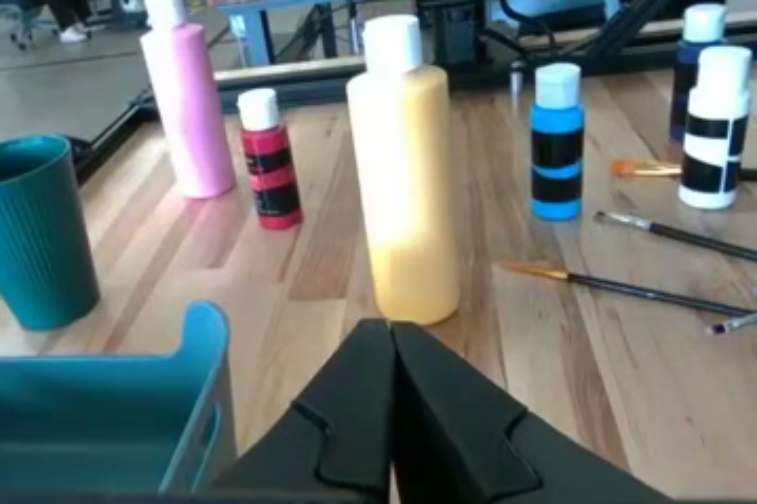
the tall yellow bottle seen at column 399, row 91 left-right relation to gripper: right
the white cap seen at column 391, row 30 forward offset from the jaw tips along the tool axis (inches): 9.3
sideways and up-down TCP shift to the white cap seen at column 391, row 30 (inches; use signs: + is left and up): -0.7, 1.6
fingertip approach offset of the tall yellow bottle seen at column 399, row 91 (inches): 9.1
gripper line to the tall yellow bottle seen at column 399, row 91, vertical (wrist cam) (inches; positive means up): 0.6
